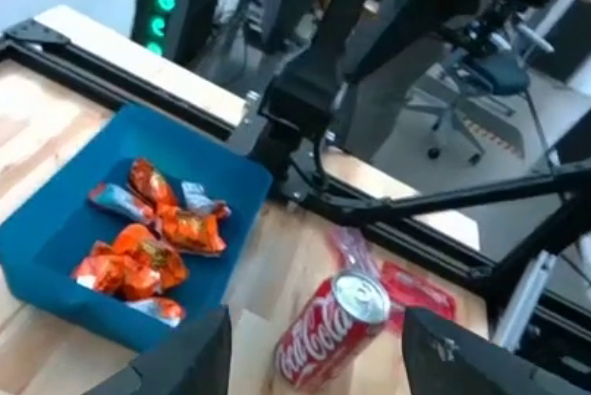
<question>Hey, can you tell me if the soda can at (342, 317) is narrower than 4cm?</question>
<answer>No</answer>
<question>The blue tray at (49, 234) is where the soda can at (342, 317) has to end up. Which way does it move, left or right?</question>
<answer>Left</answer>
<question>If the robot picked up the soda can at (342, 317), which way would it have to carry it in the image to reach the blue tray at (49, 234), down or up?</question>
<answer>Up</answer>
